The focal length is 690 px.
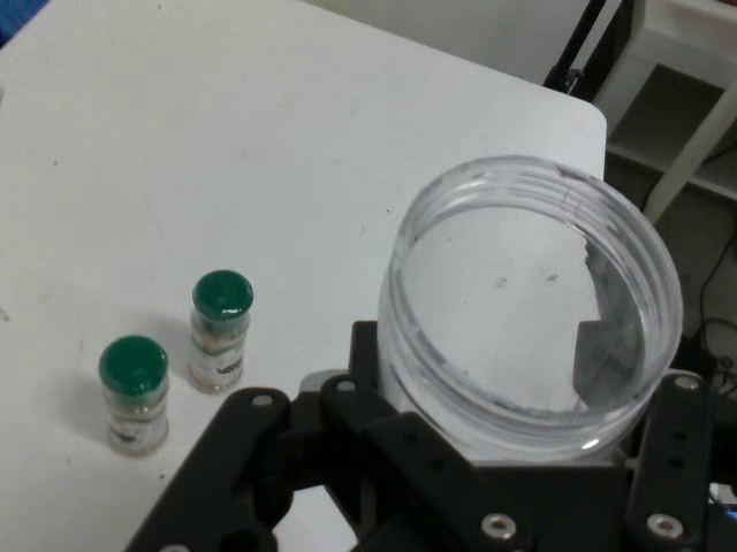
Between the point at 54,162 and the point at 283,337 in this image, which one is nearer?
the point at 283,337

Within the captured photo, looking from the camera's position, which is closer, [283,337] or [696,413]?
[696,413]

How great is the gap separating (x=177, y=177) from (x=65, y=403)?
8.68 inches

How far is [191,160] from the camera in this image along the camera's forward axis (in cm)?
62.3

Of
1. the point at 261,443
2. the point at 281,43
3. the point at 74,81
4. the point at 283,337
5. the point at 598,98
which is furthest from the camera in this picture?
the point at 598,98

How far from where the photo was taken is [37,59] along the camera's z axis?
65.6cm

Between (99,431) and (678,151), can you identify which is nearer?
(99,431)

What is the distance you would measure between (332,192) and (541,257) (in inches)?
17.96

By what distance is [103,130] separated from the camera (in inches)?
24.51

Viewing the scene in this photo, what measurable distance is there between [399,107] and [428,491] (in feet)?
2.14

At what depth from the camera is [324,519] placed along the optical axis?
1.533 feet

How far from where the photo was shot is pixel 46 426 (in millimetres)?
466

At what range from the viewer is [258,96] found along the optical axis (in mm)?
689

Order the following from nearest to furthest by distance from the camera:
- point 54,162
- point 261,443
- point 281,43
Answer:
point 261,443, point 54,162, point 281,43

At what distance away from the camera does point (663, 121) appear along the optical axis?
4.429ft

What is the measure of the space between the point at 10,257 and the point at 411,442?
0.50 meters

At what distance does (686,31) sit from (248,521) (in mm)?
1180

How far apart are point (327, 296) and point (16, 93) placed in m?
0.34

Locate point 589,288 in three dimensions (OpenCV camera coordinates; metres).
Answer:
(0.060, 0.004, 0.191)

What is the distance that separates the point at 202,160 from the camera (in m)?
0.63

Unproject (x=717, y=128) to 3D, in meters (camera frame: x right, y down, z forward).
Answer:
(0.547, -0.231, 1.104)

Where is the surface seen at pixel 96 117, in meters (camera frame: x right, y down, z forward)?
(-0.245, -0.141, 0.629)

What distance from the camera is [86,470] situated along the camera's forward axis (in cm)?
45.5
